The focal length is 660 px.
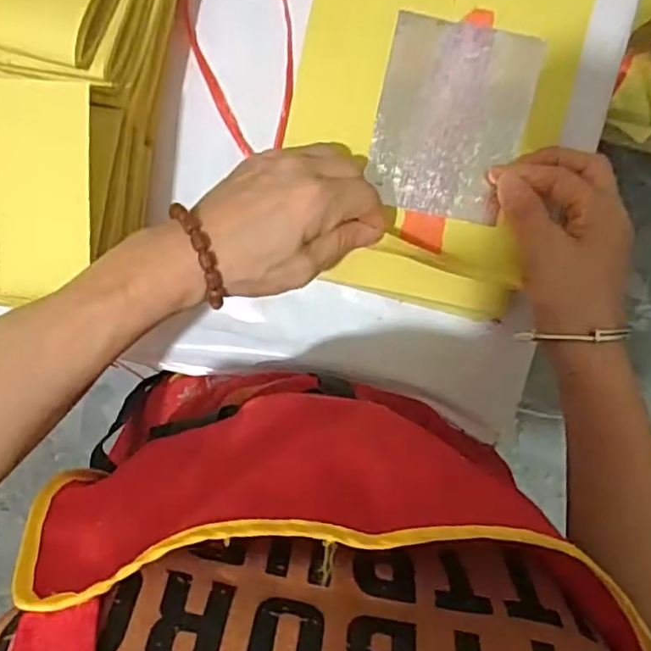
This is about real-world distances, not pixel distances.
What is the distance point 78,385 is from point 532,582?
220 millimetres

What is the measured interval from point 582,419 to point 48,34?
0.342 m

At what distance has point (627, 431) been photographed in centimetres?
34.6

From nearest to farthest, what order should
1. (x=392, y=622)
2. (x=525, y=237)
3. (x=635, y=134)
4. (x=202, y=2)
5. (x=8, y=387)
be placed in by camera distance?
(x=392, y=622) < (x=8, y=387) < (x=525, y=237) < (x=202, y=2) < (x=635, y=134)

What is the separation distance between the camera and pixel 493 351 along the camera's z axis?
0.449m

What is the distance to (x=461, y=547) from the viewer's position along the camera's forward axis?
23.2 centimetres

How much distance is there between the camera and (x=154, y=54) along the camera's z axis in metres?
0.414

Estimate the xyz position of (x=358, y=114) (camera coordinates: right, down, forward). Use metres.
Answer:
(0.018, -0.121, 0.407)

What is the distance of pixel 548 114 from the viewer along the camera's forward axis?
408 mm

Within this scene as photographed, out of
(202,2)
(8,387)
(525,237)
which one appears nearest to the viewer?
(8,387)

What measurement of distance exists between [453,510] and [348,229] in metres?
0.192

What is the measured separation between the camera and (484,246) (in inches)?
16.03

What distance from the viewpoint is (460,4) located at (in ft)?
1.326

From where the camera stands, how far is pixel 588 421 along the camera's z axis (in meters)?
0.358

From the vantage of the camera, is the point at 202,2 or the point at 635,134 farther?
the point at 635,134

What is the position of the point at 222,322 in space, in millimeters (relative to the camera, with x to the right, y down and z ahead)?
(-73, 0, 456)

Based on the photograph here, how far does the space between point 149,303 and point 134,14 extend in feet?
0.549

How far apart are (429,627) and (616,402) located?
207 mm

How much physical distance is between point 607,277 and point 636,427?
0.080 m

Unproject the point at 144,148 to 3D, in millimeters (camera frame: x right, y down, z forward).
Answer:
(-117, -110, 428)

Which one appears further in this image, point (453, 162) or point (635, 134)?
point (635, 134)

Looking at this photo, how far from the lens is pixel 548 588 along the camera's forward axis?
215mm

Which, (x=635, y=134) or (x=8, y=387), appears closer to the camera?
(x=8, y=387)
